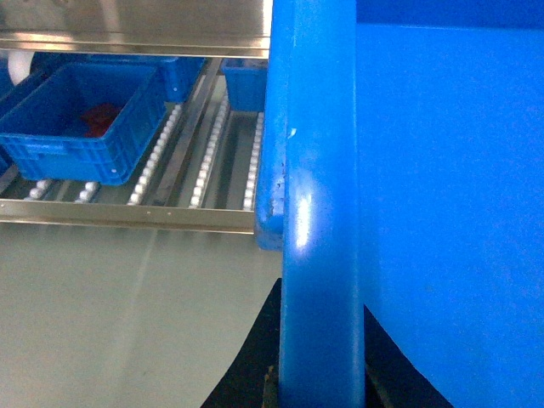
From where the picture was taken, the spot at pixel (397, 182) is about 24.0 centimeters away.
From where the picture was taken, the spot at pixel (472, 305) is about 21.7 centimeters away.
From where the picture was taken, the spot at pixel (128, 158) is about 105.8 centimeters away.
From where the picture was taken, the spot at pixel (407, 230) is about 23.0 centimeters away.
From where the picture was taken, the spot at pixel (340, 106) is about 7.3 centimeters away.
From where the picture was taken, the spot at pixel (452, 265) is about 22.4 centimeters away.
